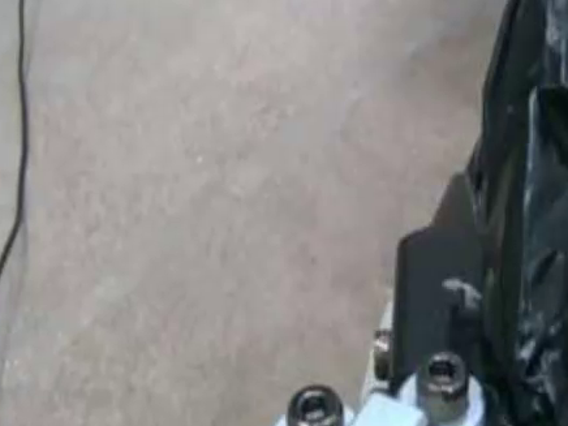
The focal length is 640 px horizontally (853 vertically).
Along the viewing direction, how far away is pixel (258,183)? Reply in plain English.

The camera depth at pixel (258,183) is 0.626 m.

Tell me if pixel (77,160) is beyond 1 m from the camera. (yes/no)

no

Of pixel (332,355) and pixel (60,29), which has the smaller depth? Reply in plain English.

Of pixel (332,355) and pixel (60,29), the lower depth value goes to pixel (332,355).

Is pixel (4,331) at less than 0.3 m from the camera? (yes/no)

no

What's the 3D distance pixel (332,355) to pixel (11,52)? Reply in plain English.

The distance separating pixel (332,355) and pixel (11,52) is roughly 0.649 m.

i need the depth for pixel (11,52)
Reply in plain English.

Pixel (11,52) sits 0.933 m from the camera.

